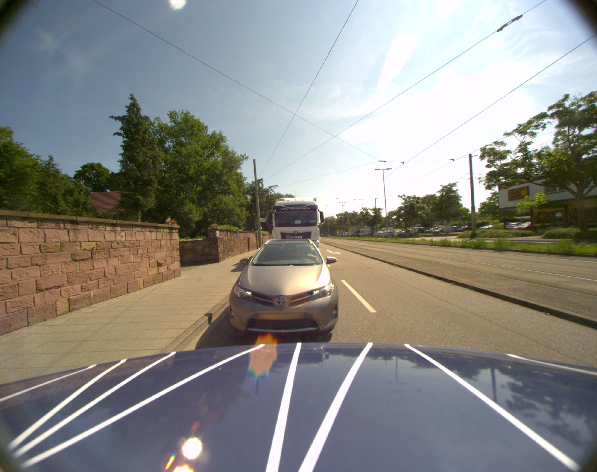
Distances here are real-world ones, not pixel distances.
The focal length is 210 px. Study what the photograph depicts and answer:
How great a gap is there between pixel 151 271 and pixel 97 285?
1.76m

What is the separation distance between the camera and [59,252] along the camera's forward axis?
4103 millimetres

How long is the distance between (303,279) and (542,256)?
41.3ft

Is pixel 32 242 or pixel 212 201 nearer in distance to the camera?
pixel 32 242

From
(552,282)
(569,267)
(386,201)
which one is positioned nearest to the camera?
(552,282)

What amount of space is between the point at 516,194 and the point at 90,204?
161ft

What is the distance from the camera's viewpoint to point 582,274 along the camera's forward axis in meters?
6.34

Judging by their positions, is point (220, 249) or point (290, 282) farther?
point (220, 249)

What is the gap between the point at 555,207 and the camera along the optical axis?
22.7 metres

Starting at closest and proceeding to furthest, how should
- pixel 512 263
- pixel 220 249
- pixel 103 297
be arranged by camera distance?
1. pixel 103 297
2. pixel 512 263
3. pixel 220 249

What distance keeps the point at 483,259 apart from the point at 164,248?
45.5 ft

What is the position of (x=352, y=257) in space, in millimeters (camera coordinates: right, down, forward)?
(3684, 1330, 14662)

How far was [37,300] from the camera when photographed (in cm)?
370

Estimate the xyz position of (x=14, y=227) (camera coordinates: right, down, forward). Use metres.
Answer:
(-4.73, -0.18, 3.48)

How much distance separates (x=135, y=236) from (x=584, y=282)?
12396mm

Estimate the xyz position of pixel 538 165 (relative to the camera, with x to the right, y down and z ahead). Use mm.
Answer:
(19244, -5895, 16911)

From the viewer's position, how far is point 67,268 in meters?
4.22

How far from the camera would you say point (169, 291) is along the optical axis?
6.34 m

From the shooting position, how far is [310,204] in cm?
1097

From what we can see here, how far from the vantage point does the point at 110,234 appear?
5238 millimetres

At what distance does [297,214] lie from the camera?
35.4 ft

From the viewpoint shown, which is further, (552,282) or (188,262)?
(188,262)

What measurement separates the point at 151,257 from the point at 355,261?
10094 mm
